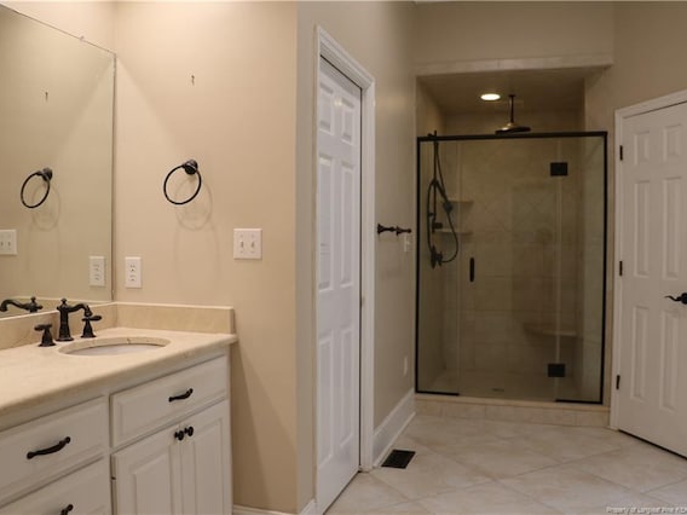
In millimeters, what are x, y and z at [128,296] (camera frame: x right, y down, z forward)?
(-911, 167, 2599)

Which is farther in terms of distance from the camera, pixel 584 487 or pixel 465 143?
pixel 465 143

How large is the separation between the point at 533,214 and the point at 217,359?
305 centimetres

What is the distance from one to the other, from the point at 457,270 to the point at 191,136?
9.02 ft

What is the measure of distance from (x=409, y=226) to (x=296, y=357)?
2.14 meters

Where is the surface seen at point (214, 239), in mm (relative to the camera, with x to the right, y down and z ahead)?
(-517, -70, 2456)

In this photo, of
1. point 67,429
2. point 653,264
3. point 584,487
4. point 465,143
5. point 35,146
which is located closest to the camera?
point 67,429

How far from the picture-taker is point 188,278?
250 cm

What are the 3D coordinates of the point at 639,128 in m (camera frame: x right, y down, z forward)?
(1.91, -0.83, 3.91)

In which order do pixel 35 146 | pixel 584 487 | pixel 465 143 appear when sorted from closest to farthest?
pixel 35 146
pixel 584 487
pixel 465 143

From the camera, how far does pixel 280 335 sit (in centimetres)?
238

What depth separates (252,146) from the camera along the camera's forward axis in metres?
2.39

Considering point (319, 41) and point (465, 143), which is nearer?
point (319, 41)

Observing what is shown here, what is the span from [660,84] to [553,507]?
2.58 m

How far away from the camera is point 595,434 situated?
13.2ft

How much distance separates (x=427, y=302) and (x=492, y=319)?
0.64m

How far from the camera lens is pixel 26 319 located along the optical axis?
2.19 meters

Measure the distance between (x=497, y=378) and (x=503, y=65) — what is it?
93.7 inches

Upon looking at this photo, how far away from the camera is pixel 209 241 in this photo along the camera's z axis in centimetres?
246

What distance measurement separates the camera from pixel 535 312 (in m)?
4.77

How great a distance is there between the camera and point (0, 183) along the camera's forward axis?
83.8 inches

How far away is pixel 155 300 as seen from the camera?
256cm

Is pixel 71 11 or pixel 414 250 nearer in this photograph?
pixel 71 11
